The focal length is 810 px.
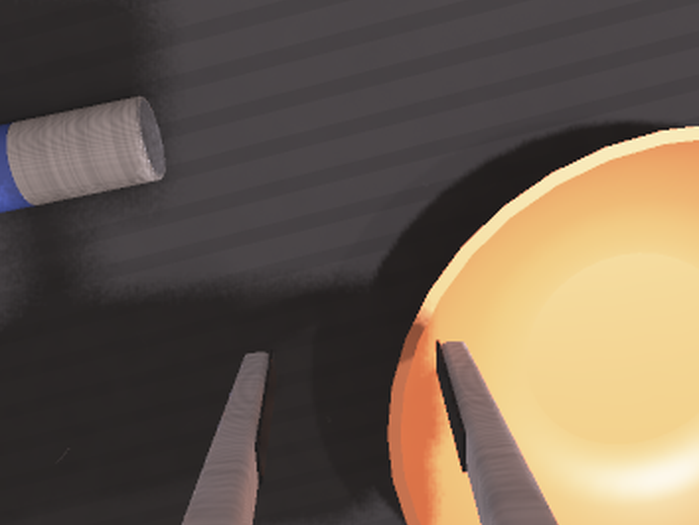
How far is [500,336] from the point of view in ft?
0.747

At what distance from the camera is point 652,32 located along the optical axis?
20.5cm

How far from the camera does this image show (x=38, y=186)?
0.630 feet

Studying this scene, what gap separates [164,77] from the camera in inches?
8.03

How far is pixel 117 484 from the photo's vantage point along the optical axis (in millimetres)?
244

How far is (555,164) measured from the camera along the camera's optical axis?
216 mm

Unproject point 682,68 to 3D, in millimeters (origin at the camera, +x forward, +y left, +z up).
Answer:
(209, -86, 51)

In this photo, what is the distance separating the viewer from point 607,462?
0.798ft

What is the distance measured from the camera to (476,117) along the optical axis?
21.1cm

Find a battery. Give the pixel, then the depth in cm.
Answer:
[8,166], 18.9 cm
